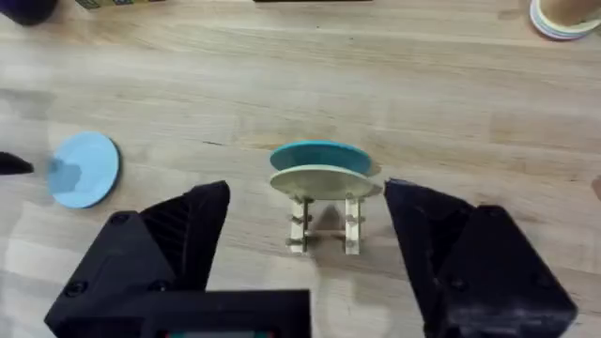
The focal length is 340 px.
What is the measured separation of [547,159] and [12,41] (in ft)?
2.755

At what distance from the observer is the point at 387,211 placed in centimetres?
42.6

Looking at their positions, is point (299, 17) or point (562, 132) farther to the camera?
point (299, 17)

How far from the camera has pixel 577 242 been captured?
0.385 m

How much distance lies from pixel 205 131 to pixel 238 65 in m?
0.110

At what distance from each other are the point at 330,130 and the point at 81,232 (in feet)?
1.257

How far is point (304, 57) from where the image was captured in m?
0.492

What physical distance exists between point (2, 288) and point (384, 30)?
0.658 metres

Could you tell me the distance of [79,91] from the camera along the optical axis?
546 mm

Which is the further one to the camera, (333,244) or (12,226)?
(12,226)

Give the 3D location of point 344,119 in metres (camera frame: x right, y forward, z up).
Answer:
(0.053, 0.462, 0.060)

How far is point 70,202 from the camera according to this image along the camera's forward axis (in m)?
0.498

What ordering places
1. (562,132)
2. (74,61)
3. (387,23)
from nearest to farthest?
1. (562,132)
2. (387,23)
3. (74,61)

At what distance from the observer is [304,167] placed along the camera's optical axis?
1.079 feet

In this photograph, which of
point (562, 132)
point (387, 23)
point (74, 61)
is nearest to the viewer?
point (562, 132)

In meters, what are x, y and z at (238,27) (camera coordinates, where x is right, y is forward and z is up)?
(-0.100, 0.522, 0.208)

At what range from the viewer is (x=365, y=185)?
1.192ft

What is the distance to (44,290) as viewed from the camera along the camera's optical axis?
0.482 metres

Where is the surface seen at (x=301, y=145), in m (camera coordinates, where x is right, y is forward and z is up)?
(-0.003, 0.336, 0.018)

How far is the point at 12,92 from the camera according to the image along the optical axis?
22.36 inches

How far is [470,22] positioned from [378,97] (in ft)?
0.526

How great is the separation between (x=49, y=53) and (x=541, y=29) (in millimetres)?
740
